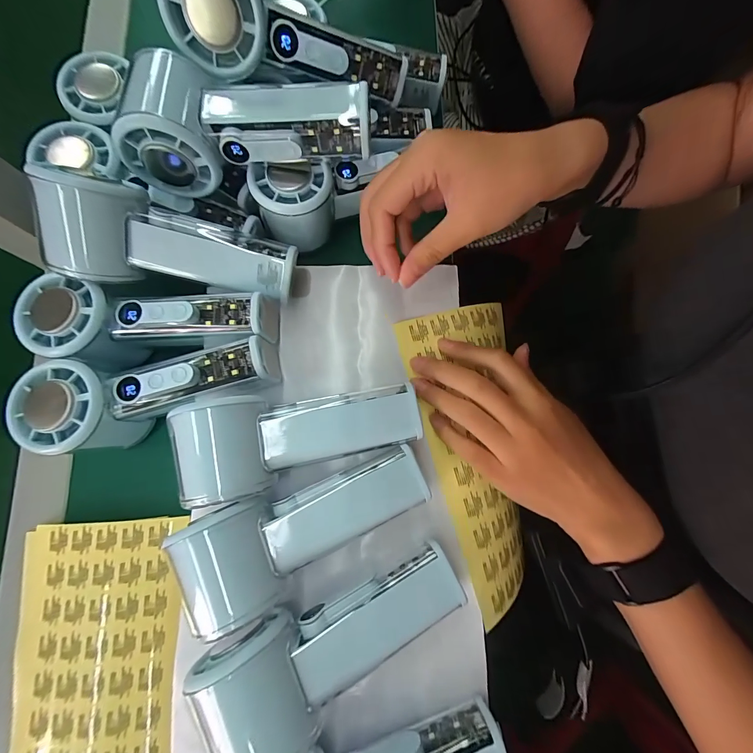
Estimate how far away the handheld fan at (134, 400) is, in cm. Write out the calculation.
Edge pixels: (6, 410), (281, 378)
True span ≈ 18.8 cm
Span in the image = sqrt((281 - 6)^2 + (410 - 378)^2) = 277 px
Focal length ≈ 340 px
Depth = focal length * true span / span in the image = 340 * 18.8 / 277 = 23.1 cm
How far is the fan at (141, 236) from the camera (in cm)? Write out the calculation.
Edge pixels: (33, 203), (295, 248)
True span ≈ 17.3 cm
Span in the image = sqrt((295 - 33)^2 + (248 - 203)^2) = 266 px
Depth = focal length * true span / span in the image = 340 * 17.3 / 266 = 22.1 cm
